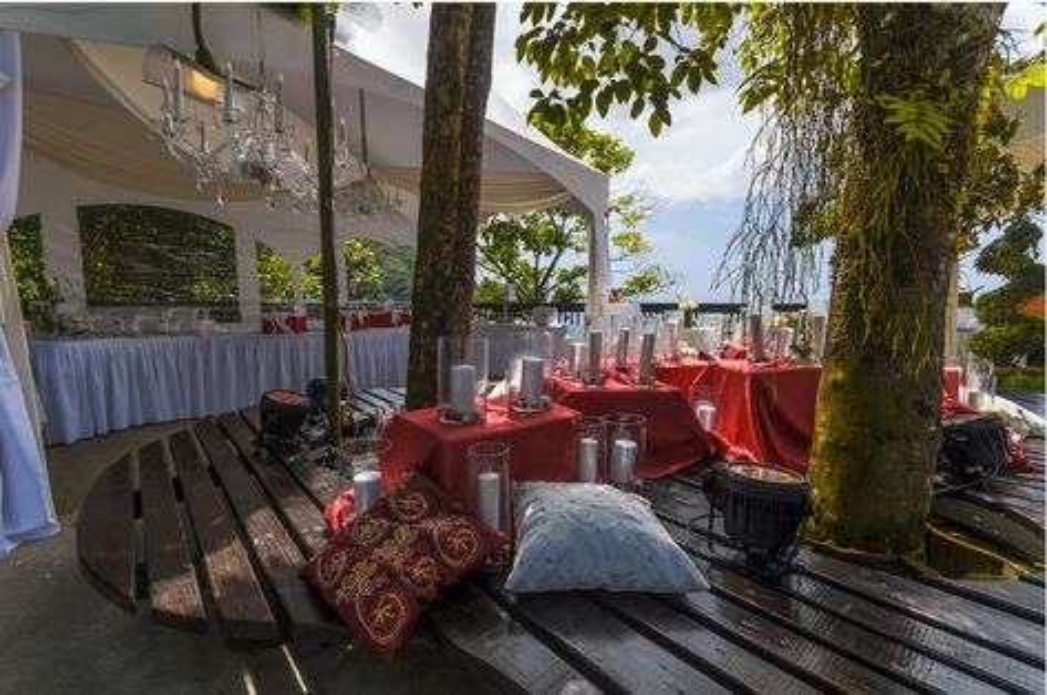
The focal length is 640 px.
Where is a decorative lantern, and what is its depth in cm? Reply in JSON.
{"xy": [461, 379], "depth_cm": 172.2}
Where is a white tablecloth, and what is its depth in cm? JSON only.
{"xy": [193, 377], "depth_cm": 439.0}
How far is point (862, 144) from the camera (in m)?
1.483
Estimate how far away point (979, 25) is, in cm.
142.4
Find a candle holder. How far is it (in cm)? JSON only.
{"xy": [492, 494], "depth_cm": 155.7}
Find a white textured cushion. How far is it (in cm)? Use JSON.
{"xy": [594, 543], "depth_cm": 143.0}
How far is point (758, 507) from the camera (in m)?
1.480
